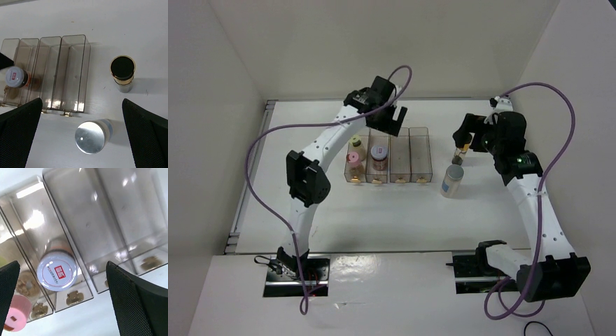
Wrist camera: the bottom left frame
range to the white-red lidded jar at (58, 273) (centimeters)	22.8
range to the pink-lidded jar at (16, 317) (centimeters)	23.1
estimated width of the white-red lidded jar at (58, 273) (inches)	2.4
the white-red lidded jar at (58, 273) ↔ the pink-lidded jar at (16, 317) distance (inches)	3.7
